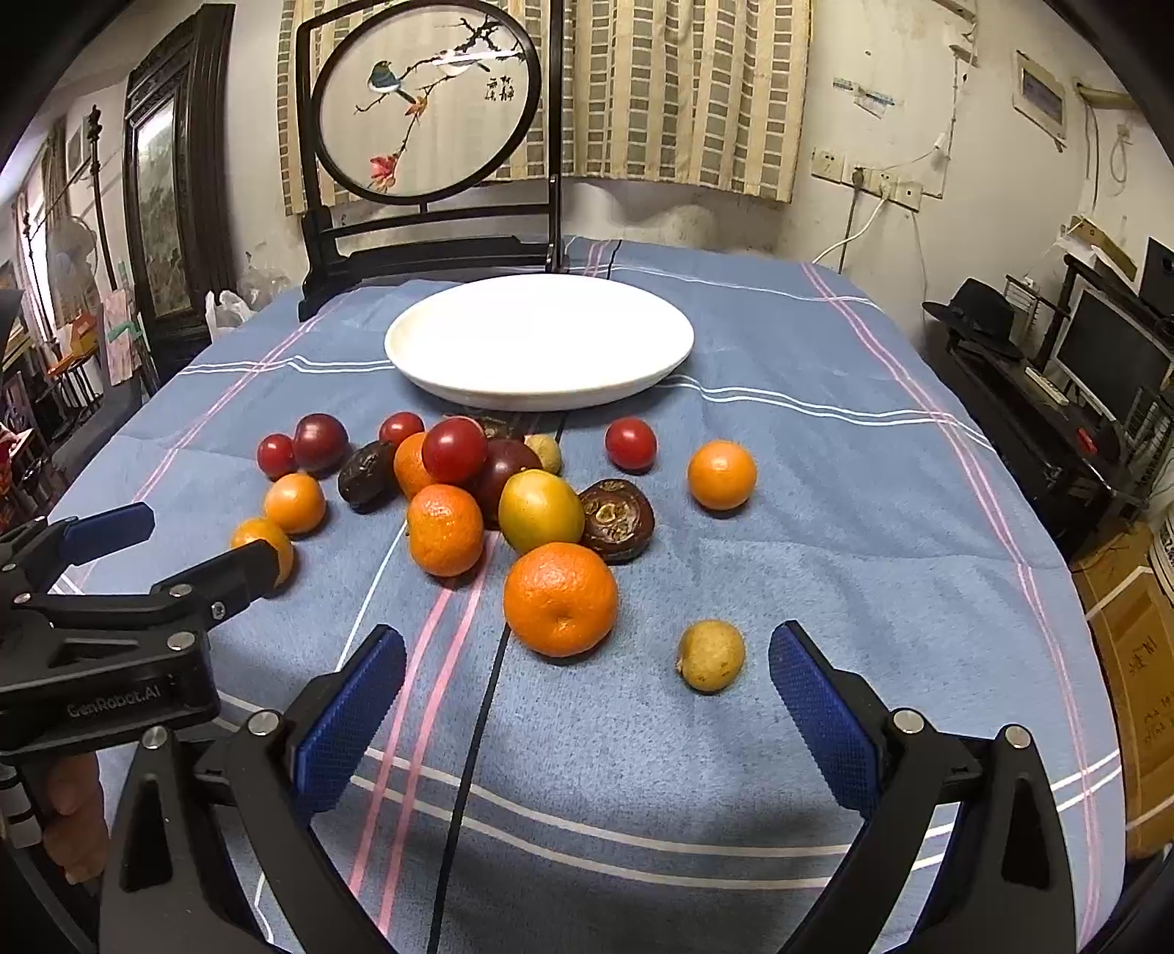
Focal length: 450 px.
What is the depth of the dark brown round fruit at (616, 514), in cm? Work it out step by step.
True span ~ 4.2 cm
Endpoints: (615, 478), (618, 562)
Apparent span = sqrt((618 - 615)**2 + (562 - 478)**2) = 84 px
Distance = focal length * true span / apparent span = 450 * 4.2 / 84 = 22.5 cm
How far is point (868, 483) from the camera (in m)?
0.260
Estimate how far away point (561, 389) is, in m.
0.268
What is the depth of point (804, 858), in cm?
11.4
